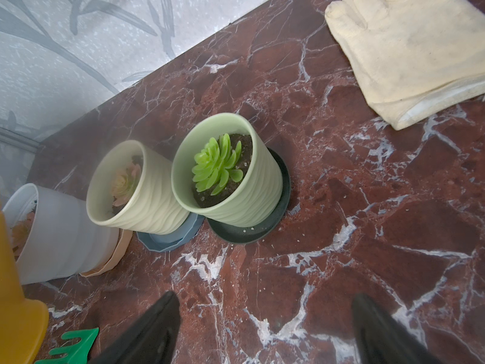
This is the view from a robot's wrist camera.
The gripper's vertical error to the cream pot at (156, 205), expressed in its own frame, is 1.8 in down.
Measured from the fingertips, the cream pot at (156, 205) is 8.1 in away.
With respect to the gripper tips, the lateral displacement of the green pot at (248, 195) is 0.7 in to the left.
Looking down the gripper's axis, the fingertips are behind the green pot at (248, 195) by 4.1 in.
